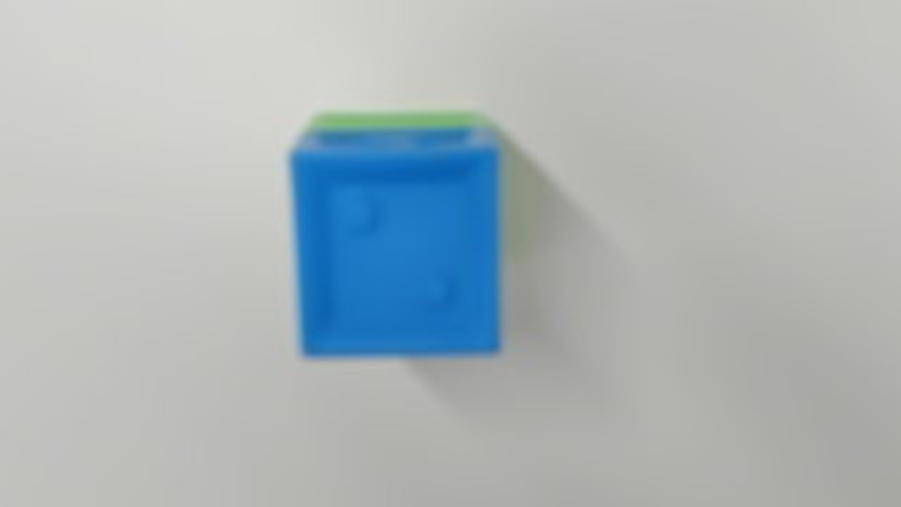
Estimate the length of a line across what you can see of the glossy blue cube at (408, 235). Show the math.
Physical size ≈ 5.2 cm
Endpoints: (296, 235), (500, 235)
Apparent size = 500 − 296 = 204 px
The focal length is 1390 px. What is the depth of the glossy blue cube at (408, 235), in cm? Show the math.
Distance from the camera = focal length × physical size ÷ apparent size = 1390 × 5.2 ÷ 204 = 35.4 cm
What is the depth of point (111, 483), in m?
0.49
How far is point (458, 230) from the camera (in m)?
0.36
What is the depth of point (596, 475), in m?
0.49
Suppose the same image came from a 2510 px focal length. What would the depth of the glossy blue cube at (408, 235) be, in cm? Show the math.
Distance from the camera = focal length × physical size ÷ apparent size = 2510 × 5.2 ÷ 204 = 64.0 cm
